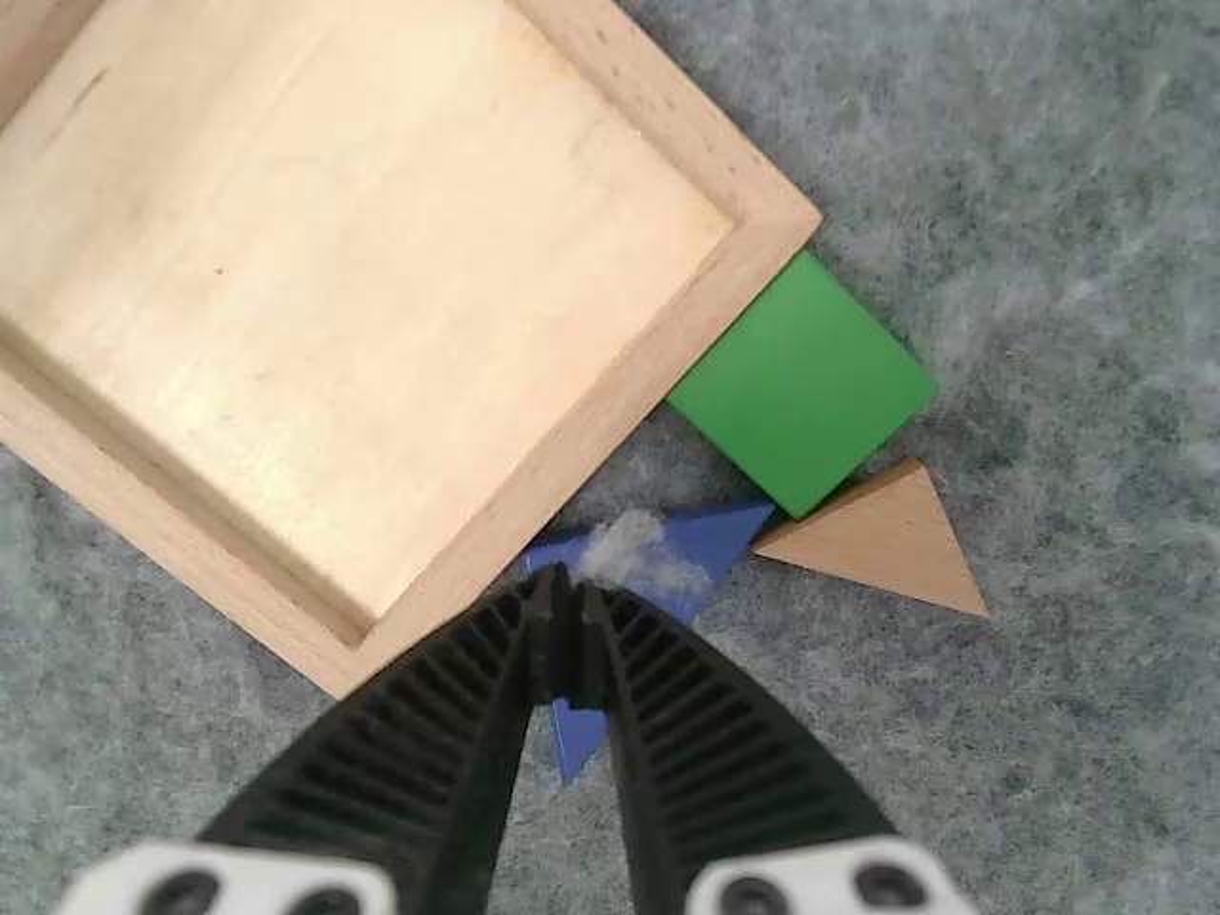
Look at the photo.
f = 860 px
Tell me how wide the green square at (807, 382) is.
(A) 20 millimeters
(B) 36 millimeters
B
